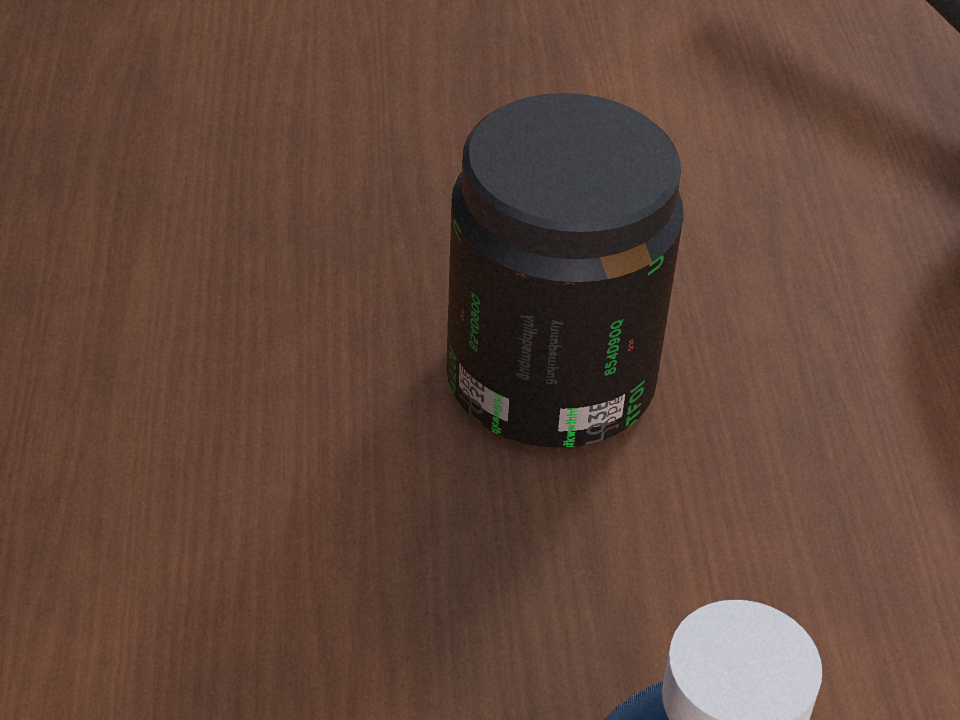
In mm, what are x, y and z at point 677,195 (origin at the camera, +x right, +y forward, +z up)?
(65, 548, 54)

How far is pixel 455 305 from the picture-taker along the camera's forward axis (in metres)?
0.560

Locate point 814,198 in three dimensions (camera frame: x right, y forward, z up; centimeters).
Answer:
(13.7, 68.3, 6.6)

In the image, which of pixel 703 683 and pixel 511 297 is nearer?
pixel 703 683

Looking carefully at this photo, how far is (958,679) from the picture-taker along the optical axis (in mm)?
520

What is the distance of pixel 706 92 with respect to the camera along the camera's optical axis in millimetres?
732

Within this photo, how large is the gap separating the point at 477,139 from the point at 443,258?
119 mm

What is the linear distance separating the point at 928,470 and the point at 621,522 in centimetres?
11.2

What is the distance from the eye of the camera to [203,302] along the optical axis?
0.627 m

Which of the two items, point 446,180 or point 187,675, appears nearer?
point 187,675

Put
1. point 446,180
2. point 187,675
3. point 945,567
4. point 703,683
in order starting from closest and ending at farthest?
point 703,683 < point 187,675 < point 945,567 < point 446,180

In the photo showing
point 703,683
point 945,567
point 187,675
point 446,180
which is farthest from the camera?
point 446,180

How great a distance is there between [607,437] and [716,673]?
254mm

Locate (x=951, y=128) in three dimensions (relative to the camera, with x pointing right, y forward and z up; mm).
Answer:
(204, 720, 100)

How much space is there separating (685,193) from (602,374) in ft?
0.512

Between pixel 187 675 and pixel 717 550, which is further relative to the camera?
pixel 717 550

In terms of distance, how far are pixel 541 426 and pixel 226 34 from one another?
0.284 metres

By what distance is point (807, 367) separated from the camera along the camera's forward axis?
2.014 feet

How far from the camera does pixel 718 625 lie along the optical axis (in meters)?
0.333

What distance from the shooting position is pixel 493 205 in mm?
515

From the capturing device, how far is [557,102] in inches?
21.66

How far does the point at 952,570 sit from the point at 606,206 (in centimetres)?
16.9

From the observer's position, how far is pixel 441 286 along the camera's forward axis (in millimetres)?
638
